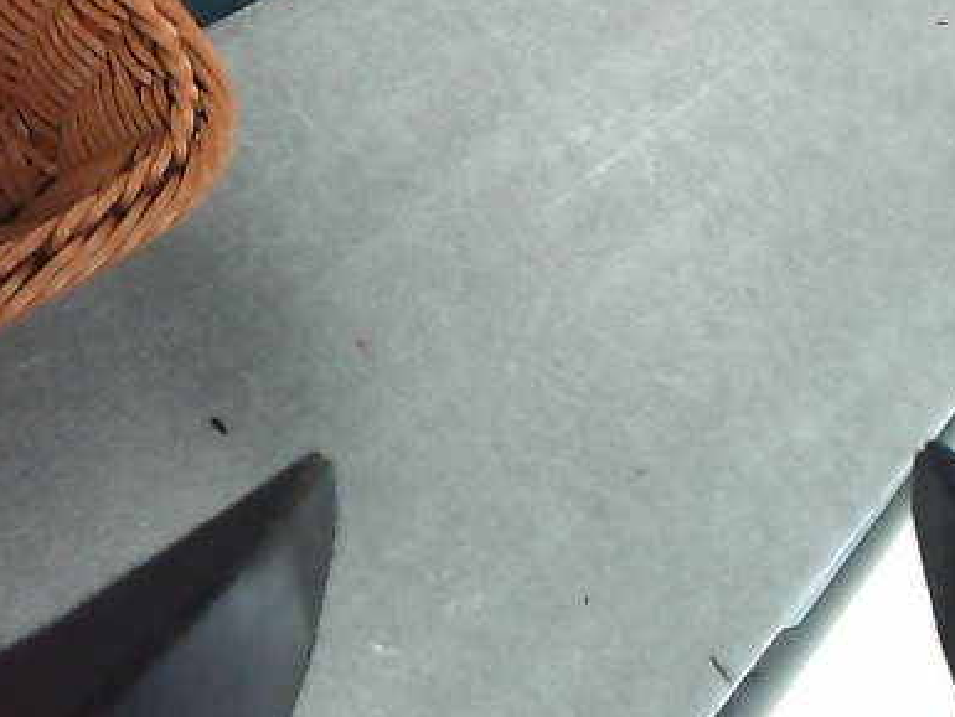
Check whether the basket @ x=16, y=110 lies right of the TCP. no
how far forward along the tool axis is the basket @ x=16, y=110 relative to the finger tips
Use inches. 7.0
